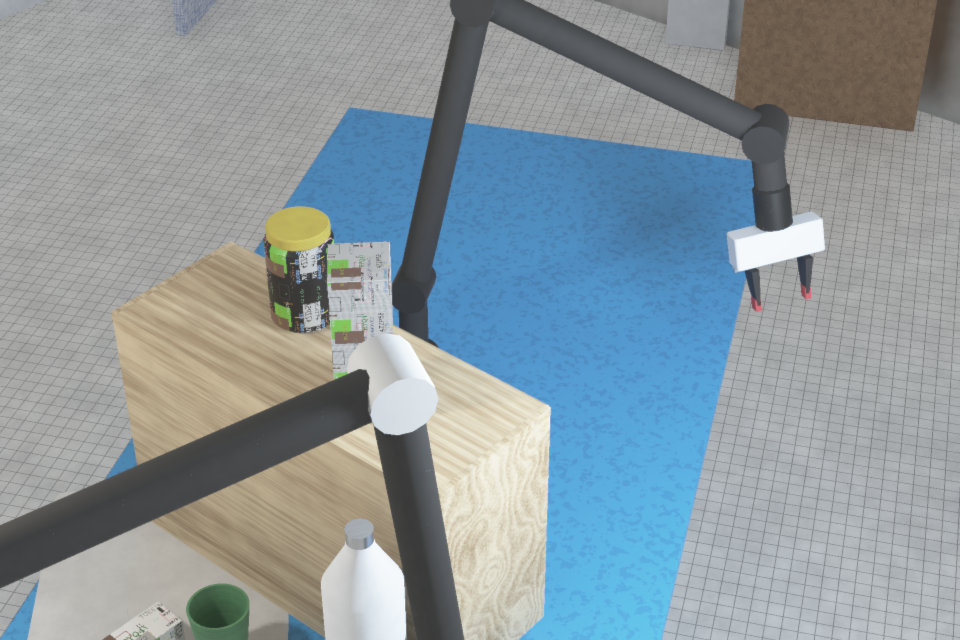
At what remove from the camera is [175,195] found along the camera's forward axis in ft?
13.706

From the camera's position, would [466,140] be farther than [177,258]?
No

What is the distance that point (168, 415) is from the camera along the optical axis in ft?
6.532

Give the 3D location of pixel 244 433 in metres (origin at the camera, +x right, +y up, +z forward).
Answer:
(-0.200, -0.096, 1.405)

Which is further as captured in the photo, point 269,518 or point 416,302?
point 416,302

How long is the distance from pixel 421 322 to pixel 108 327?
62.31 inches

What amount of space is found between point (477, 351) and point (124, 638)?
2.393 ft

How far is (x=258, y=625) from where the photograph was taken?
6.605ft

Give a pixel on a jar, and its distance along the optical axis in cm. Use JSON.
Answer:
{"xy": [298, 268], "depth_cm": 187.1}

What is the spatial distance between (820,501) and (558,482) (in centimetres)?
121.0

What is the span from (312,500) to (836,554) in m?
1.580

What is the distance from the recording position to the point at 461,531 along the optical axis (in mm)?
1777

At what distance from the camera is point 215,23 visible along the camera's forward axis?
16.201 feet

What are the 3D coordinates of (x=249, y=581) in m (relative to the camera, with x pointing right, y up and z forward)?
(-0.287, -0.325, 2.057)

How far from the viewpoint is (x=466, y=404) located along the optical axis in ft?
6.003

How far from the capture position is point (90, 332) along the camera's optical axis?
3721 millimetres

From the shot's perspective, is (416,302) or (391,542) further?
(416,302)

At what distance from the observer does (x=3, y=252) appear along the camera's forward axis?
3.975 meters
